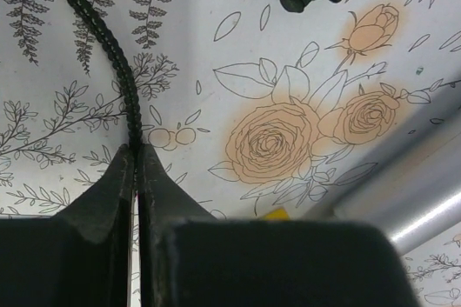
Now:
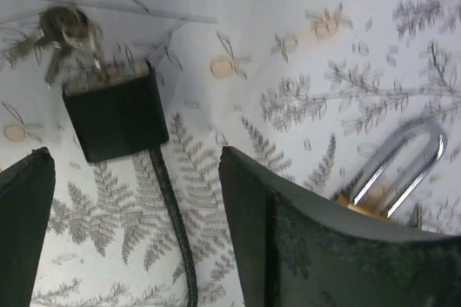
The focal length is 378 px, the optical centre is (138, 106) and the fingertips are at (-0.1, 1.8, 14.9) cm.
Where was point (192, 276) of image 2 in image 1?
[115, 48]
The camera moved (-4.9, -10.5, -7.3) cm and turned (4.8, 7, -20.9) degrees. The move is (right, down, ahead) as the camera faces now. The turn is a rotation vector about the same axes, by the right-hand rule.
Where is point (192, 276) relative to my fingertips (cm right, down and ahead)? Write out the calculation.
Same point in image 1: (115, 48)
Lens distortion: small
Corrected for the turn = (115, 48) rotated by (-4.8, -7, 20.9) degrees = (86, 66)
Shift in y = 66 − 276 = -210 px
Pixels from centre = 66 − 106 = -40 px
Depth = (focal length × move down − pixels from centre × move ahead) ÷ shift = (378 × (-10.5) − (-40) × (-7.3)) ÷ (-210) = (-3969 − 292) ÷ (-210) = -4261 ÷ (-210) = 20.3 cm
Right of the camera = (x − centre x) × depth ÷ focal length = (192 − 138) × 20.3 ÷ 378 = 2.9 cm
Down from the camera = (y − centre y) × depth ÷ focal length = (276 − 106) × 20.3 ÷ 378 = 9.1 cm
From the fingertips = (right, down, depth) − fingertips = (2.9, 9.1, 20.3) − (-0.1, 1.8, 14.9) = (3.0, 7.3, 5.4) cm
Would the fingertips close on that exact spot? no
